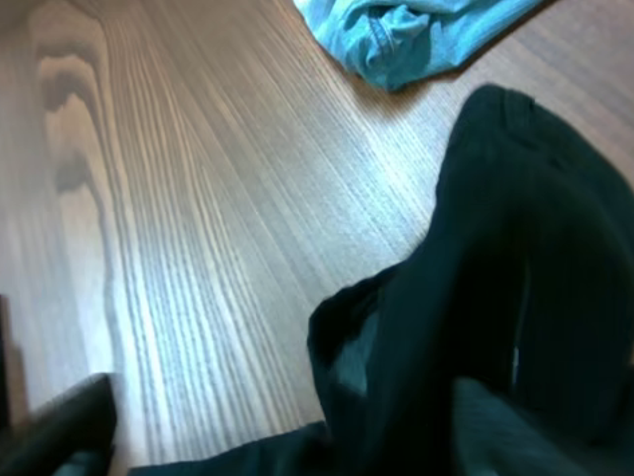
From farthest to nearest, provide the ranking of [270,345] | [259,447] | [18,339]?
[18,339] → [270,345] → [259,447]

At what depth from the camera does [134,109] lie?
1.382 ft

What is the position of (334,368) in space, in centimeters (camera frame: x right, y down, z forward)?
(1.0, 8.0, 26.9)

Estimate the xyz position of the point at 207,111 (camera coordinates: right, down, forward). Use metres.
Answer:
(-0.100, -0.114, 0.388)

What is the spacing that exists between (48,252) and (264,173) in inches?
8.72

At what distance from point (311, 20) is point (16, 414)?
0.404m

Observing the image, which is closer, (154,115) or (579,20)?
(579,20)

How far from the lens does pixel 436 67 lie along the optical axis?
1.045ft

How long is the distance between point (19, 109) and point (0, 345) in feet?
0.932

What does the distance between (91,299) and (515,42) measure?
38.4 cm

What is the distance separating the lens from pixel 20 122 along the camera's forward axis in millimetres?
477

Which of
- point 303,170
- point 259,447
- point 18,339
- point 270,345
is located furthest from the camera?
point 18,339

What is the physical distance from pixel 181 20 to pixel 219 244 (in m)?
0.269

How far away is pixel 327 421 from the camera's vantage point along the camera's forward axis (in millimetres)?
258

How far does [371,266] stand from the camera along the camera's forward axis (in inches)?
11.43

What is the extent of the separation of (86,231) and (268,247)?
0.609 ft

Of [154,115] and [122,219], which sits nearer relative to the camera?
[122,219]

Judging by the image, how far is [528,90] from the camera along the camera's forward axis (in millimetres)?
302

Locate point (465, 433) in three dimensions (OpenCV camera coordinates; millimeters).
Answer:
(30, 40, 91)

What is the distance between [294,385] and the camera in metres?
0.278

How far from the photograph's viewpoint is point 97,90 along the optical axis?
0.451 metres

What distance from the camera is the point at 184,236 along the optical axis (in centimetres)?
34.6

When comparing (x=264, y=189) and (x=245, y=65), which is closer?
(x=264, y=189)
